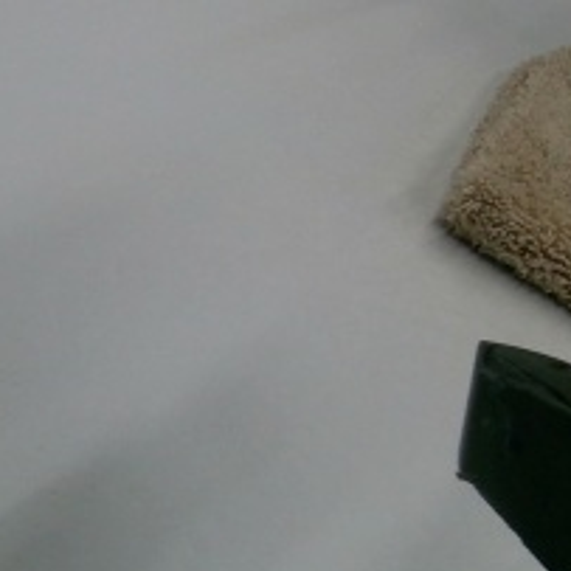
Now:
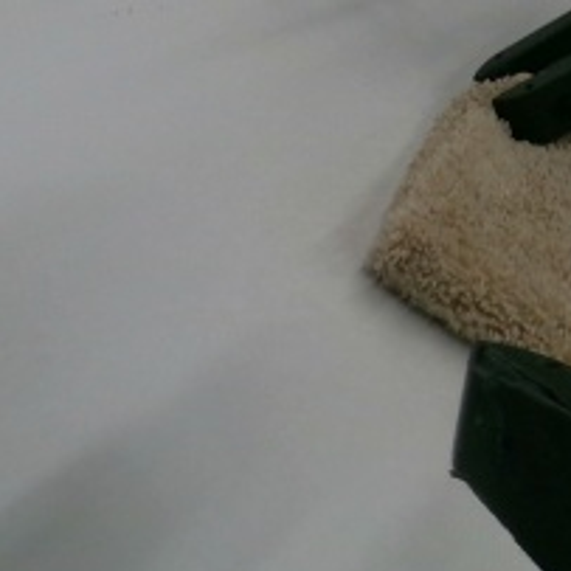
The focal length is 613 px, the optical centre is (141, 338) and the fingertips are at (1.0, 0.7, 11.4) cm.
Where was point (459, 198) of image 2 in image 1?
[527, 155]
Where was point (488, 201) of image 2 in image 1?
[554, 159]
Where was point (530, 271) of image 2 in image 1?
out of view
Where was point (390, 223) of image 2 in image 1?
[461, 178]
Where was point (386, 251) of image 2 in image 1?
[459, 204]
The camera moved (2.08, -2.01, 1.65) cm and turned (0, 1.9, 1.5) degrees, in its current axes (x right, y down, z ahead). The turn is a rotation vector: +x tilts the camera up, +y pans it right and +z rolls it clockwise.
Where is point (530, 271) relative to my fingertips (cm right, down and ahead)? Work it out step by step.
In image 1: out of view, so can't triangulate
Depth ~ 18.8 cm
Right of the camera = (x - centre x) * depth / focal length = (530 - 141) * 18.8 / 613 = 11.9 cm
Down from the camera = (y - centre y) * depth / focal length = (271 - 338) * 18.8 / 613 = -2.1 cm
From the fingertips = (right, down, depth) - fingertips = (11.9, -2.1, 18.8) - (1.0, 0.7, 11.4) = (10.9, -2.8, 7.4) cm
Between the fingers? no
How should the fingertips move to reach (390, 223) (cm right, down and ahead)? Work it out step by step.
In image 1: (461, 178)
Lens distortion: small
With the camera's turn undone = (461, 178) rotated by (0, -1.9, -1.5) degrees = (431, 173)
Shift in y = 173 - 223 = -50 px
Pixels from centre = 173 - 338 = -165 px
Depth = (focal length * move down - pixels from centre * move ahead) / shift = (613 * (-2.01) - (-165) * 1.65) / (-50) = (-1232.13 - (-272.25)) / (-50) = -959.88 / (-50) = 19.2 cm
Right of the camera = (x - centre x) * depth / focal length = (390 - 141) * 19.2 / 613 = 7.8 cm
Down from the camera = (y - centre y) * depth / focal length = (223 - 338) * 19.2 / 613 = -3.6 cm
From the fingertips = (right, down, depth) - fingertips = (7.8, -3.6, 19.2) - (1.0, 0.7, 11.4) = (6.8, -4.3, 7.8) cm
Between the fingers? no
